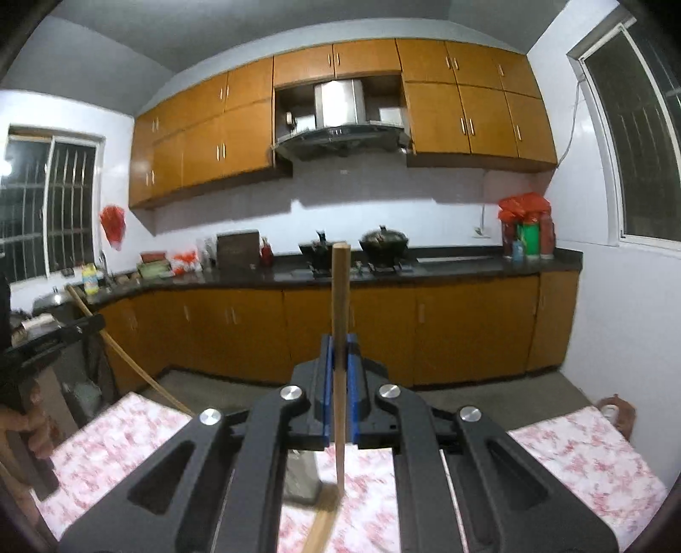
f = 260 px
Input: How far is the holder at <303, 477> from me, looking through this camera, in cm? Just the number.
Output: 27.4
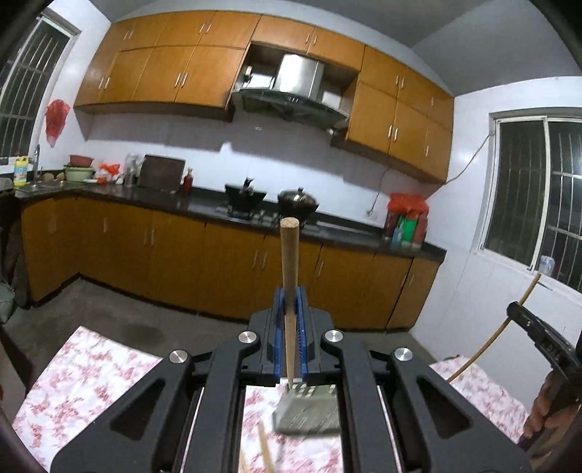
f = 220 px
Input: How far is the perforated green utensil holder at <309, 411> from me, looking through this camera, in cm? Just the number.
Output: 25.9
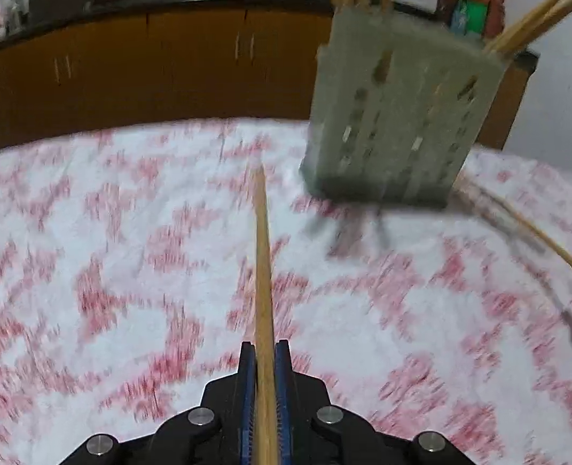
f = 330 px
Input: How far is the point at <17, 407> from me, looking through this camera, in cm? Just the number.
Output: 10.5
